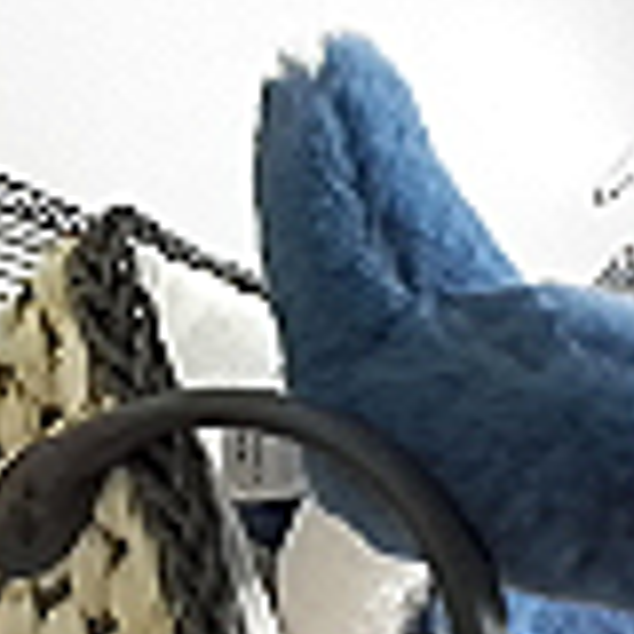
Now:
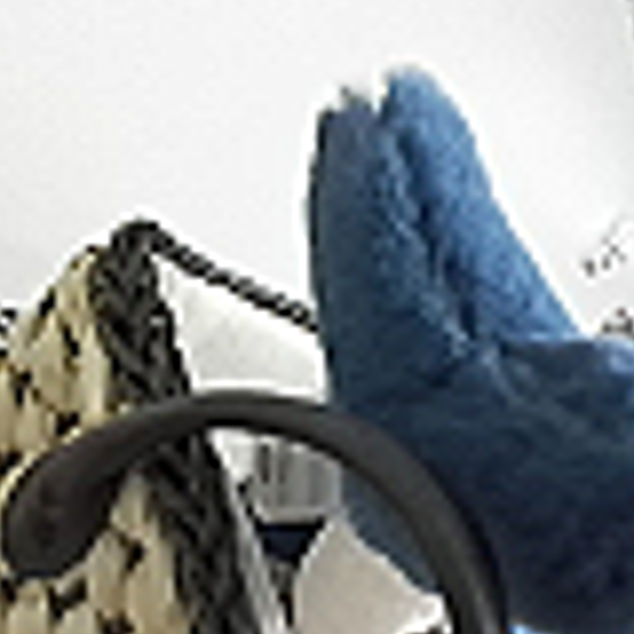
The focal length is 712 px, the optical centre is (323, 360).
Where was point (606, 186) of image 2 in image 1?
[620, 110]
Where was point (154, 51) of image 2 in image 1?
out of view
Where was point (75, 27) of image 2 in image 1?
out of view
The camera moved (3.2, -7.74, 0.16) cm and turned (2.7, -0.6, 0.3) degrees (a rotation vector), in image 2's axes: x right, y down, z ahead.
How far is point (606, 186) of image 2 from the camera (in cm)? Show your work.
Same point in image 1: (620, 110)
Lens distortion: small
With the camera's turn undone = (620, 110) rotated by (-2.7, 0.6, -0.3) degrees = (623, 145)
Disparity in y = 145 - 186 = -41 px
Pixels from centre = 145 - 360 = -215 px
Depth = (focal length * move down - pixels from centre * move ahead) / disparity = (712 * (-7.74) - (-215) * 0.16) / (-41) = (-5510.88 - (-34.4)) / (-41) = -5476.48 / (-41) = 133.6 cm
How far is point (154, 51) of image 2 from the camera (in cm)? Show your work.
Same point in image 1: out of view, so can't triangulate
Depth ~ 65.3 cm
